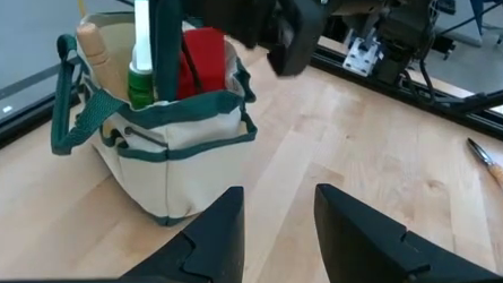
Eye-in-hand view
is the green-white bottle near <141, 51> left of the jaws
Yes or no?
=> Yes
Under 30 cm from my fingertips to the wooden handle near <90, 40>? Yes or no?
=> Yes
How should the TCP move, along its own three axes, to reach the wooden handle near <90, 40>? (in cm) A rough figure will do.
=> left: 13, up: 3, forward: 19
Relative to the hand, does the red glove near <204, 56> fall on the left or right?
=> left
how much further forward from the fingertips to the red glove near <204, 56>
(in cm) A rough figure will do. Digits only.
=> 24
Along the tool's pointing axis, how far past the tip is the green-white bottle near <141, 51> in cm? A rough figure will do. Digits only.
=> 20
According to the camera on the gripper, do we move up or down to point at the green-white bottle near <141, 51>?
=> up
